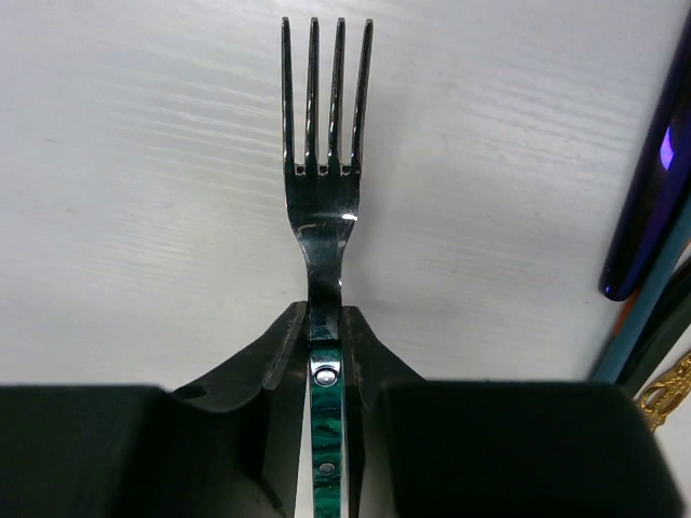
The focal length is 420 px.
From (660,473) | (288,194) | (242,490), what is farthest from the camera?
(288,194)

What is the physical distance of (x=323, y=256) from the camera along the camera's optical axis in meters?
0.137

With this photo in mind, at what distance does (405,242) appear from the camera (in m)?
0.159

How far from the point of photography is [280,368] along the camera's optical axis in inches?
3.48

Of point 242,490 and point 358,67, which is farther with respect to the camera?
point 358,67

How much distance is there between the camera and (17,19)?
14.0cm

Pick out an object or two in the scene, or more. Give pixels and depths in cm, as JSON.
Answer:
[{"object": "dark metal fork", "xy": [323, 196], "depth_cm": 13.4}, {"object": "gold handle", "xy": [672, 391], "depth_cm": 17.2}, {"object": "dark blue knife", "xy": [648, 194], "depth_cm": 14.4}]

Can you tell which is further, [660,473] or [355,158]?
[355,158]

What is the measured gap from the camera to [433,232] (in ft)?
0.515

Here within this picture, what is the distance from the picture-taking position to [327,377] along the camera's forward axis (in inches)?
5.29

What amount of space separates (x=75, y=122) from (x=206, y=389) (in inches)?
5.05

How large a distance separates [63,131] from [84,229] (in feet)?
0.122

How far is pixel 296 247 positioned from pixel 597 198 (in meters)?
0.110

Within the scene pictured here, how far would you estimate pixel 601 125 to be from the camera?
140 millimetres

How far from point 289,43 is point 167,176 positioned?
0.067 m

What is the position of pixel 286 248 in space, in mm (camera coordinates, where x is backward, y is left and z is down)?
(-163, 21, -6)

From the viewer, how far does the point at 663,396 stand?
6.82 inches

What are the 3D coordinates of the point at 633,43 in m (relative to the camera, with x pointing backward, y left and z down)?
(-0.131, -0.092, -0.070)
